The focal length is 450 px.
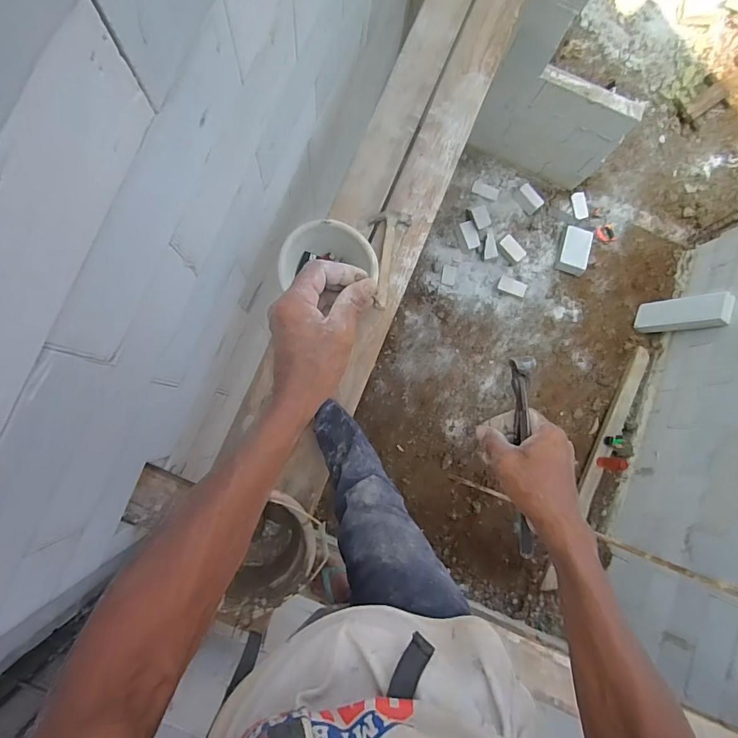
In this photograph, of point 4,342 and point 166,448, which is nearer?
point 4,342

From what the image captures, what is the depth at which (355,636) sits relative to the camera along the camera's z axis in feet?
1.373

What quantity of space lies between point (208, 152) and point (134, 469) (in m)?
0.764

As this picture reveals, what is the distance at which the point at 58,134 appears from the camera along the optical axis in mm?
500

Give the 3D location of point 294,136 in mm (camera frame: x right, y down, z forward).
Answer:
(-227, -707, 1357)

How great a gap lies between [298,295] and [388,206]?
1.079 metres

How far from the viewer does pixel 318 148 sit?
173.5cm

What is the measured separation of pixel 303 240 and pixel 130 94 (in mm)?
634

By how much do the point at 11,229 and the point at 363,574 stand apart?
63.1cm

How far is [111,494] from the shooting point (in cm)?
102.3

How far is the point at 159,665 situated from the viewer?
0.989 feet

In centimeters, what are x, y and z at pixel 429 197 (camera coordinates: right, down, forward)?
(18.9, -53.8, 139.7)

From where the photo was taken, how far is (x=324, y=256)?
1284 millimetres

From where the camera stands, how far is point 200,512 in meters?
0.330

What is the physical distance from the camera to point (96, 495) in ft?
3.091

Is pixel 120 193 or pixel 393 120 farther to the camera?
pixel 393 120

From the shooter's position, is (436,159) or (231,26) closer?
(231,26)

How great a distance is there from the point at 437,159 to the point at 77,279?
1158 millimetres

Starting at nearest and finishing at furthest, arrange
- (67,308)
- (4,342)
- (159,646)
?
(159,646) < (4,342) < (67,308)

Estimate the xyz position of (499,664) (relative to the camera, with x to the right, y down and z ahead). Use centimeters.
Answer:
(13.2, 29.7, 44.9)

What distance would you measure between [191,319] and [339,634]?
0.874m

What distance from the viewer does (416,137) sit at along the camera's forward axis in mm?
1428

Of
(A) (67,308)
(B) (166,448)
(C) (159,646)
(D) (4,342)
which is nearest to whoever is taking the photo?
(C) (159,646)
